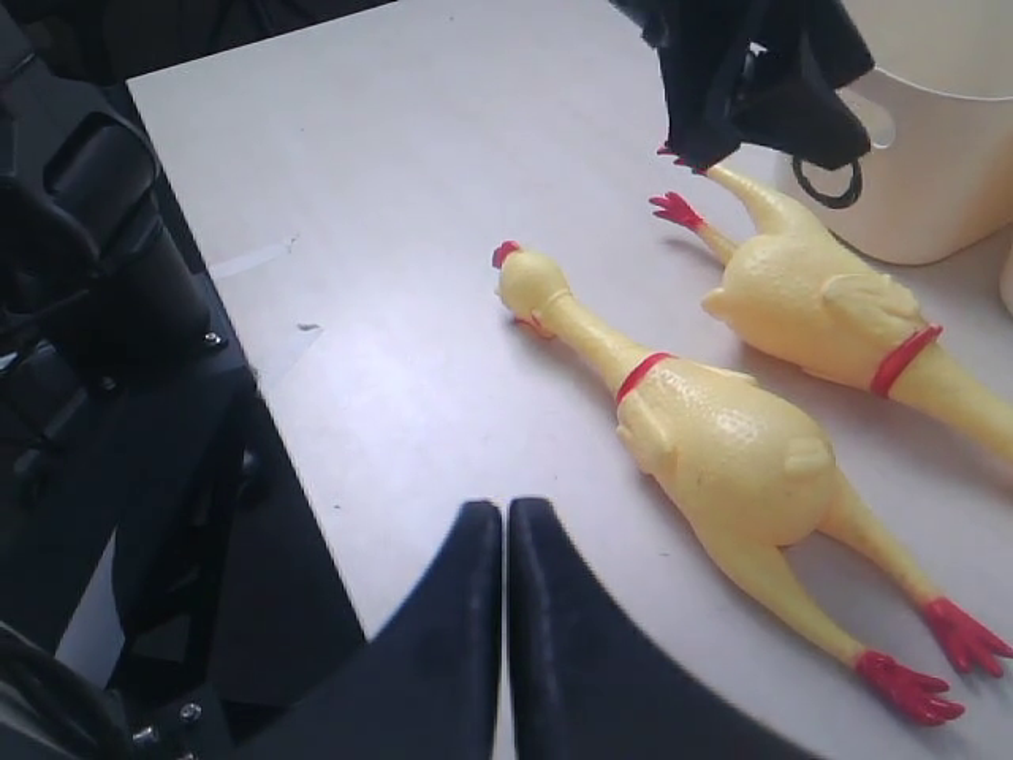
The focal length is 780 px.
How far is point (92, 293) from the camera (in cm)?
46.3
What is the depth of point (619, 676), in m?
0.071
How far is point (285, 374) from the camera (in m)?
0.550
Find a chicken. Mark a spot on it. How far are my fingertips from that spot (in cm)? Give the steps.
Where the fingertips would meet: at (500, 555), depth ≈ 12.0 cm
Chicken: at (747, 466), depth ≈ 39.2 cm
Ahead = object depth − fingertip depth = 39.2 − 12.0 = 27.2 cm
Right of the fingertips ≈ 12.3 cm
Down from the fingertips ≈ 2.7 cm
Distance = √(ahead² + right² + down²) = √(27.2² + 12.3² + 2.7²) = 30.0 cm
